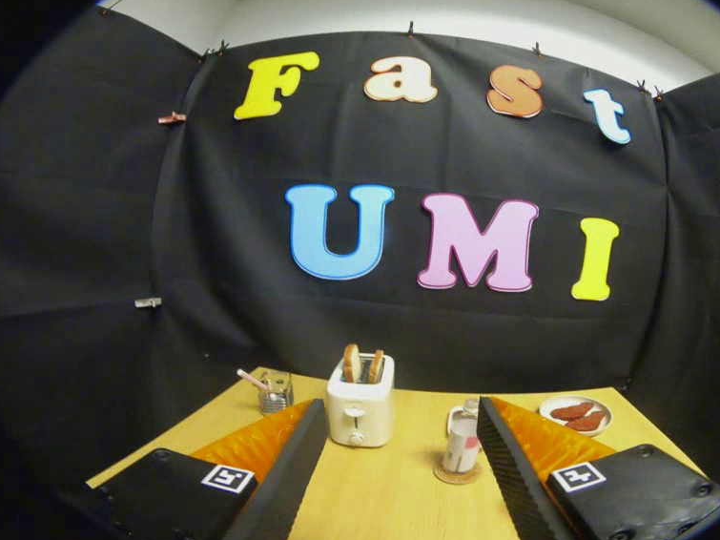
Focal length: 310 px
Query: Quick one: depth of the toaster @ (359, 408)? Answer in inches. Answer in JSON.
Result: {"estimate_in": 20.4}
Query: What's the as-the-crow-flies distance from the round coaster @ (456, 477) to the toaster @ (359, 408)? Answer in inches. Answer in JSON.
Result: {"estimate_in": 9.4}
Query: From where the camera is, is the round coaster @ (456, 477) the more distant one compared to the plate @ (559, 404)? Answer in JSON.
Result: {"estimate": false}
